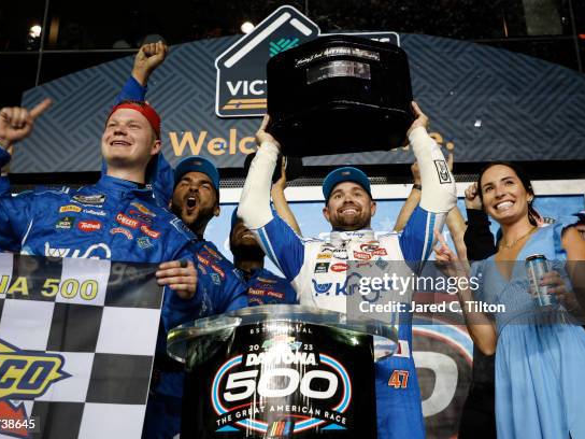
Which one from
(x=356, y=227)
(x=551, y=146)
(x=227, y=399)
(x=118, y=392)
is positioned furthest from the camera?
(x=551, y=146)

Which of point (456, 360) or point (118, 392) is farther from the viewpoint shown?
point (456, 360)

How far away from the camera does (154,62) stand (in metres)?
2.65

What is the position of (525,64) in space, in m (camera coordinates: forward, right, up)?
(4.08, 1.62, 1.08)

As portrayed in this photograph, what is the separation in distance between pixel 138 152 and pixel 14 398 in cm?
109

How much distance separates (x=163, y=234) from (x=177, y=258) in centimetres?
10

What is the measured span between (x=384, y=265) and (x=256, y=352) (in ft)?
4.11

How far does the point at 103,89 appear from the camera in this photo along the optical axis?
13.8ft

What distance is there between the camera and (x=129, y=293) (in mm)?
1622

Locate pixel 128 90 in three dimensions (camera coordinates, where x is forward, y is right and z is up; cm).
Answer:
(262, -74, 58)

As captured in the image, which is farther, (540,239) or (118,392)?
(540,239)

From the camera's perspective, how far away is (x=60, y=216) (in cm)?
198

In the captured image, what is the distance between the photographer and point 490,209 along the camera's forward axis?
247cm

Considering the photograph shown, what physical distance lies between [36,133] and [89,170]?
0.53 metres

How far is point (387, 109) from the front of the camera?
2.29m

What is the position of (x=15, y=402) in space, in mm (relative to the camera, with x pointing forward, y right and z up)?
(1433, -680, -451)

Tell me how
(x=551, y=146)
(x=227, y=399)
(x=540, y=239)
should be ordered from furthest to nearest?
1. (x=551, y=146)
2. (x=540, y=239)
3. (x=227, y=399)

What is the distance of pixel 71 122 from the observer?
13.6 ft

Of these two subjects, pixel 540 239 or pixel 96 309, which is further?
pixel 540 239

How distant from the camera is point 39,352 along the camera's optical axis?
1503 mm

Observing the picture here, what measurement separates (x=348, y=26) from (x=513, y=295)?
13.6ft

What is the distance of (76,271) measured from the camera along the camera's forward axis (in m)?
1.62

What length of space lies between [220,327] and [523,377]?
112cm
